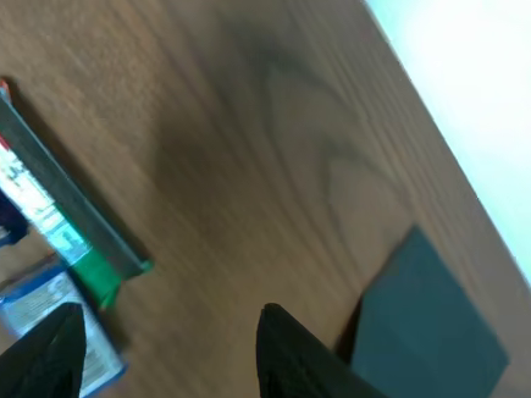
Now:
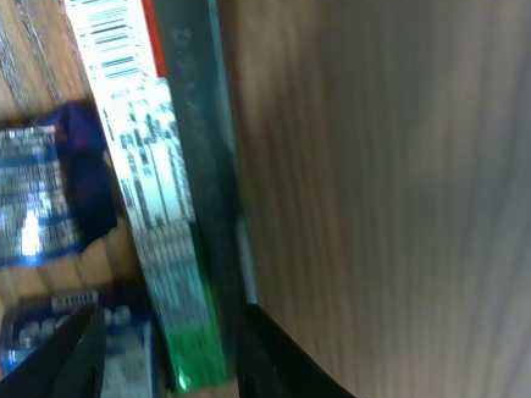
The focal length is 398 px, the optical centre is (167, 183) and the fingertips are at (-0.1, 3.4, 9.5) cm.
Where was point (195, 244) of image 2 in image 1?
[62, 213]
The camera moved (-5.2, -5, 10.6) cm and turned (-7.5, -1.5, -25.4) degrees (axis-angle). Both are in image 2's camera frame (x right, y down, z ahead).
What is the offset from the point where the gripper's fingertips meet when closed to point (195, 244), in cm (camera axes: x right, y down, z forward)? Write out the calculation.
Same point in image 1: (62, 213)
Lens distortion: small
Corrected for the turn = (62, 213) rotated by (7.5, 1.5, 25.4) degrees = (81, 117)
Disparity in y = 117 - 244 = -127 px
Pixels from centre = 117 - 183 = -66 px
Depth = (focal length · move down - pixels from centre · move ahead) / disparity = (398 · (-5) - (-66) · 10.6) / (-127) = (-1990 - (-699.6)) / (-127) = -1290.4 / (-127) = 10.2 cm
Right of the camera = (x - centre x) · depth / focal length = (195 - 167) · 10.2 / 398 = 0.7 cm
Down from the camera = (y - centre y) · depth / focal length = (244 - 183) · 10.2 / 398 = 1.6 cm
Offset = (right, down, depth) - fingertips = (0.7, 1.6, 10.2) - (-0.1, 3.4, 9.5) = (0.8, -1.8, 0.7) cm
Between the fingers? maybe
